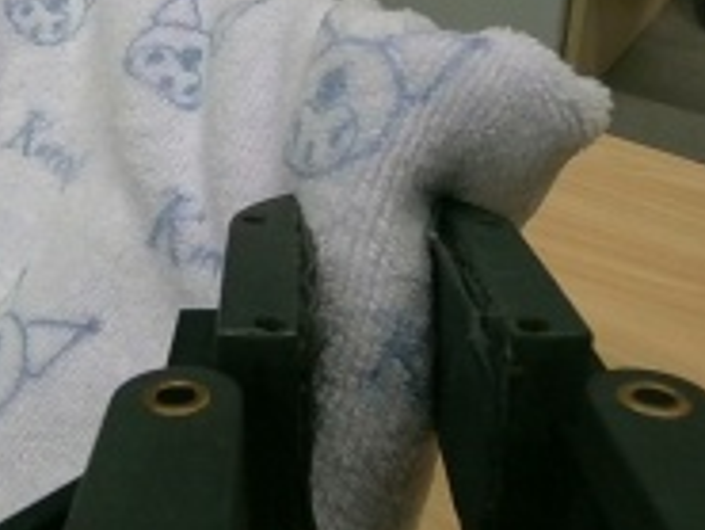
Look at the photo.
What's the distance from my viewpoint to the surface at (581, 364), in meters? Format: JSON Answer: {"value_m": 0.076}
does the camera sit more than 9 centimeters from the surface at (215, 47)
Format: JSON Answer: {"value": true}
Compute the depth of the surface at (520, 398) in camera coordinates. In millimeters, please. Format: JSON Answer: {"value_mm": 76}
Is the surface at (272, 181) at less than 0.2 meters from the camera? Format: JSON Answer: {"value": true}
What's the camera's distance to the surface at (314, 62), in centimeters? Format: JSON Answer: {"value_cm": 11.2}
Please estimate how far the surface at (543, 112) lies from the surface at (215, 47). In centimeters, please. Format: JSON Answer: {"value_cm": 6.2}
